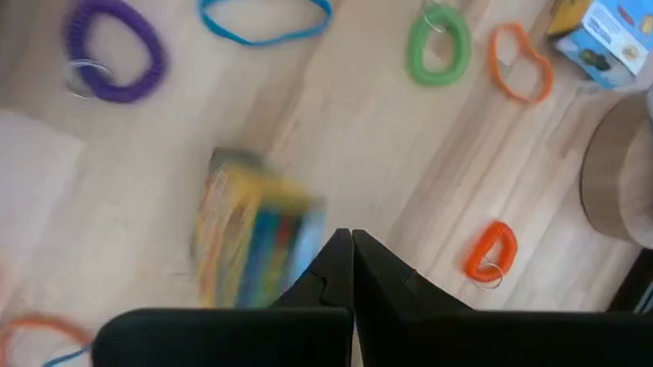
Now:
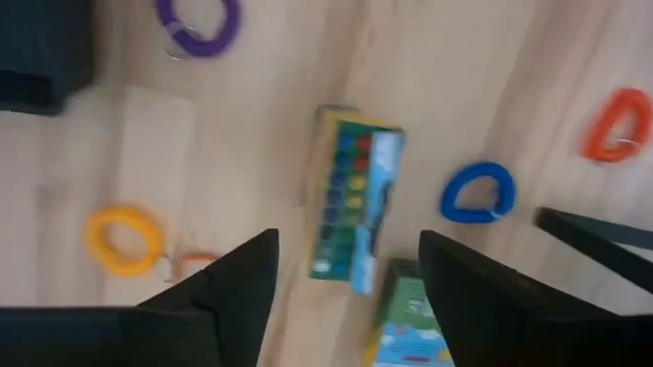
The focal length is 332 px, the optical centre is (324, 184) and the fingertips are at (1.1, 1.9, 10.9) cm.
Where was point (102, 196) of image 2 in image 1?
out of view
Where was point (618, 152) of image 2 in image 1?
[488, 274]
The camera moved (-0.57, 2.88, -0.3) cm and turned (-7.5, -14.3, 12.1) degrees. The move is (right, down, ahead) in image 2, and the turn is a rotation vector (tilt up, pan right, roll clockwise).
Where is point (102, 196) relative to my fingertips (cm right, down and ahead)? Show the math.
Match in image 1: out of view, so can't triangulate
Depth by eye ≈ 22.6 cm
Right of the camera ≈ -15.3 cm
Down from the camera ≈ 0.8 cm
Offset = (right, down, depth) − fingertips = (-15.3, 0.8, 22.6) − (1.1, 1.9, 10.9) = (-16.4, -1.1, 11.7) cm
Would closing now pinch that exact spot? no
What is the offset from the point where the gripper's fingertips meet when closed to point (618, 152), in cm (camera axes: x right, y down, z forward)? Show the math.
Match in image 1: (488, 274)
Lens distortion: small
With the camera's turn undone = (488, 274) rotated by (7.5, 14.3, -12.1) degrees = (617, 190)
Disparity in y = 190 − 152 = 38 px
Pixels from centre = 190 − 184 = 6 px
Depth = (focal length × move down − pixels from centre × move ahead) / disparity = (332 × 2.88 − 6 × (-0.3)) / 38 = (956.16 − (-1.8)) / 38 = 957.96 / 38 = 25.2 cm
Right of the camera ≈ 22.7 cm
Down from the camera ≈ -2.5 cm
Offset = (right, down, depth) − fingertips = (22.7, -2.5, 25.2) − (1.1, 1.9, 10.9) = (21.6, -4.4, 14.3) cm
Would closing now pinch that exact spot? no
